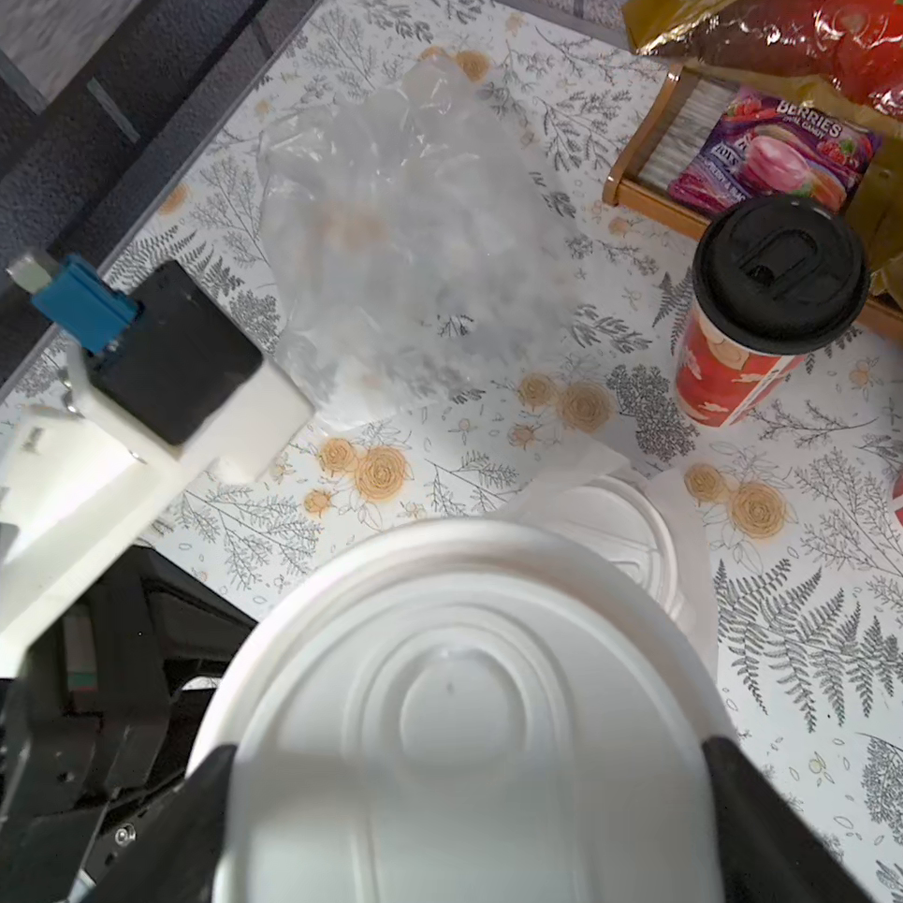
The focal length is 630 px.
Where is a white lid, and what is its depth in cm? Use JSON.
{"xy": [465, 708], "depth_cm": 9.1}
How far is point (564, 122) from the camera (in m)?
0.60
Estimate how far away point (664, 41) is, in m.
0.38
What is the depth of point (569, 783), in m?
0.09
